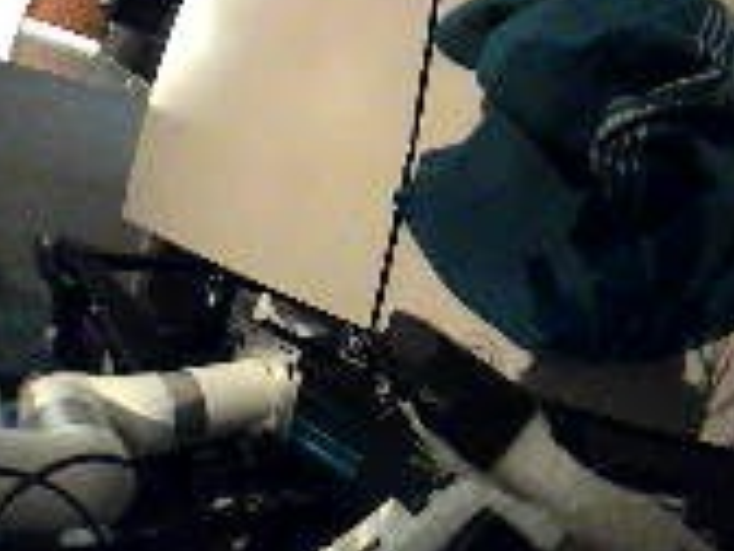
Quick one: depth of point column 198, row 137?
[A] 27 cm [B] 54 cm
[B] 54 cm
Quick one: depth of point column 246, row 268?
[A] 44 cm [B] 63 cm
[A] 44 cm
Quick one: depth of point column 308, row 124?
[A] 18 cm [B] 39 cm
[B] 39 cm
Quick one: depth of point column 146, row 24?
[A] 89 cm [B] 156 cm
[B] 156 cm
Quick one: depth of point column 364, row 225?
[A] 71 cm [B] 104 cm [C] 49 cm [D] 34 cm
[D] 34 cm
